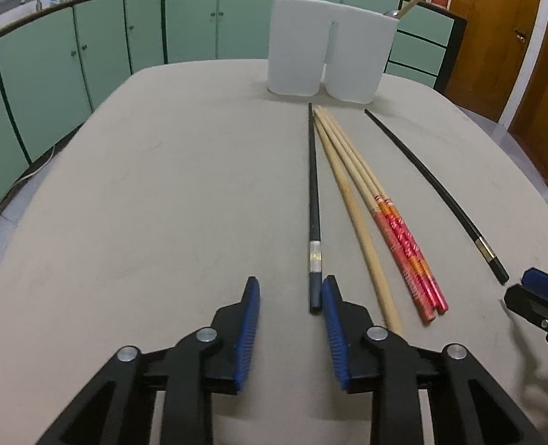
Q: Now determine: the black chopstick at (314, 197) or the spot at pixel (433, 356), which is farther from the camera?
A: the black chopstick at (314, 197)
Q: Now determine: the plain wooden chopstick at (356, 215) or the spot at pixel (309, 270), which is farther from the camera?
A: the plain wooden chopstick at (356, 215)
Q: Judging from the image, how far is the spot at pixel (433, 356) from the spot at pixel (309, 270) (centimetres)?
A: 8.8 cm
Q: How far is the beige table at (138, 201) from me, looking through this camera (centimetres)?
A: 17.5 cm
